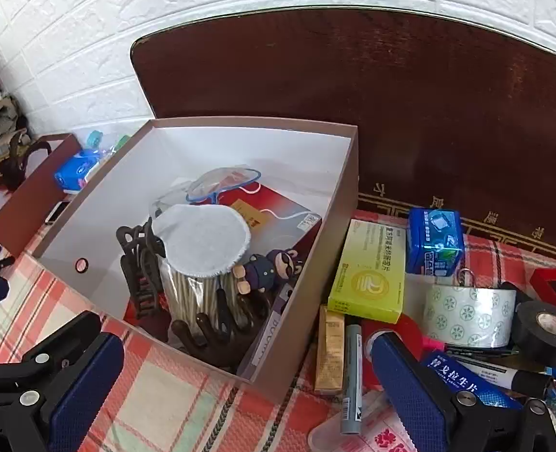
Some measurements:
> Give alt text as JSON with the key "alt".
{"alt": "An open box of small items on a plaid cloth, with a gripper's jaws in front and assorted objects to the right"}
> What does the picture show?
A gripper reaches toward an open box and a pile of household items on a plaid cloth, in front of a dark headboard.
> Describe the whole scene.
An open box with a pale interior sits on a red plaid cloth, holding a small cartoon figure, a clear container with a white cover and other items. To its right are a yellow-green box, a blue package, markers and rolls of tape, while another box is partly visible on the left. Behind them are a dark headboard and a white brick-patterned wall, and two black and blue gripper jaws are in the foreground.
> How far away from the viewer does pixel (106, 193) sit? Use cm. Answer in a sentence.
From the look of it, pixel (106, 193) is 35.4 cm from the camera.
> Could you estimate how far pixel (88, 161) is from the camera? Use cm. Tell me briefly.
Pixel (88, 161) sits 49.4 cm from the camera.
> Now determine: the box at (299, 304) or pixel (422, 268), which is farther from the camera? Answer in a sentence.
From the camera's viewpoint, the farther of the box at (299, 304) and pixel (422, 268) is pixel (422, 268).
